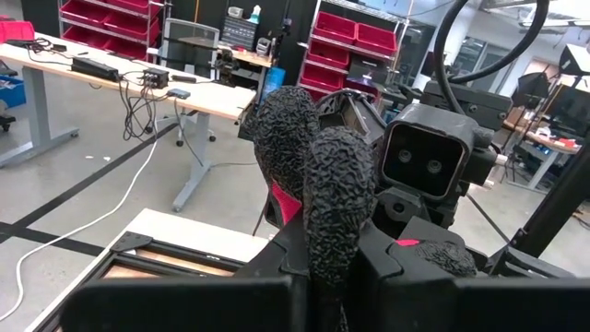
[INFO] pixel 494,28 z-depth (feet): 15.9
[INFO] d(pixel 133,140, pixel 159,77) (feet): 4.1
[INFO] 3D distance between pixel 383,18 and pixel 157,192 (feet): 12.1
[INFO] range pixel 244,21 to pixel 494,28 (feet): 13.2
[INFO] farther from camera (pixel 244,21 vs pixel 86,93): pixel 244,21
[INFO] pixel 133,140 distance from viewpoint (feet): 9.3
